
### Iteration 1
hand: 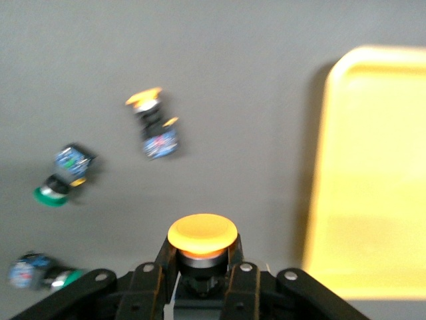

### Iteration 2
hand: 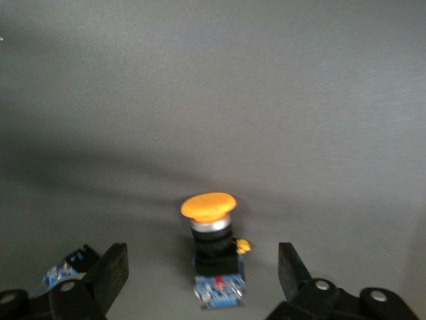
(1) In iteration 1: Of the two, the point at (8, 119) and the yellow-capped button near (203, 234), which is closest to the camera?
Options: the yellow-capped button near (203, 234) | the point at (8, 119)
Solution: the yellow-capped button near (203, 234)
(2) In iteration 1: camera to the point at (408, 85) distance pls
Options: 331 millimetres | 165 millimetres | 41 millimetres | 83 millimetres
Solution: 331 millimetres
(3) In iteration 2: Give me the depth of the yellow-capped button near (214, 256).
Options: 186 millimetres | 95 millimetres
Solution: 186 millimetres
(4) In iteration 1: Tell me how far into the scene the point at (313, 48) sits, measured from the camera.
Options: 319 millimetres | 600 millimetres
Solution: 319 millimetres
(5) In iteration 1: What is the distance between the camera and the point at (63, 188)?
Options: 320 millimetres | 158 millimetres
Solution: 320 millimetres
